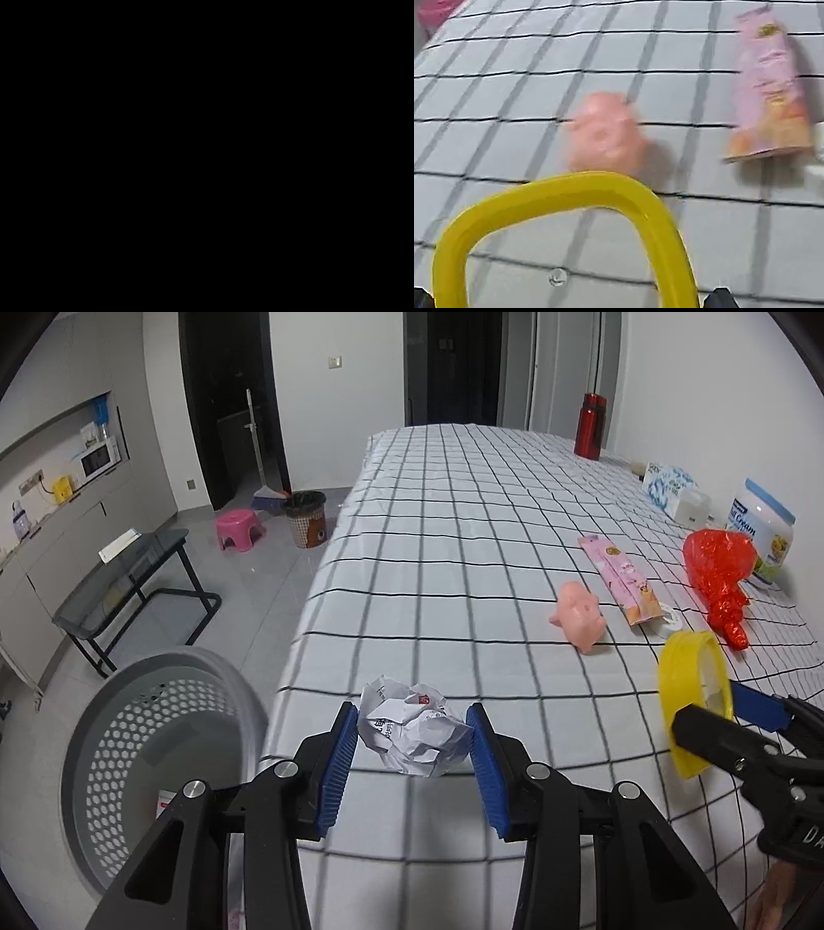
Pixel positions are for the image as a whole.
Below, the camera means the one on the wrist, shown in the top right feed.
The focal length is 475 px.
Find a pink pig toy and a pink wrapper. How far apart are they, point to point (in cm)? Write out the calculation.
Pink pig toy: pixel (609, 141), depth ≈ 20.5 cm
Pink wrapper: pixel (769, 82), depth ≈ 20.6 cm
Difference across the image ≈ 8.3 cm
Depth difference = 20.6 - 20.5 = 0.1 cm
Distance = √(difference across the image² + depth difference²) = √(8.3² + 0.1²) = 8.3 cm
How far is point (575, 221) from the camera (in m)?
0.214
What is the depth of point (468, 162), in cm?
26.2
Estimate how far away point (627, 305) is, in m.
0.179
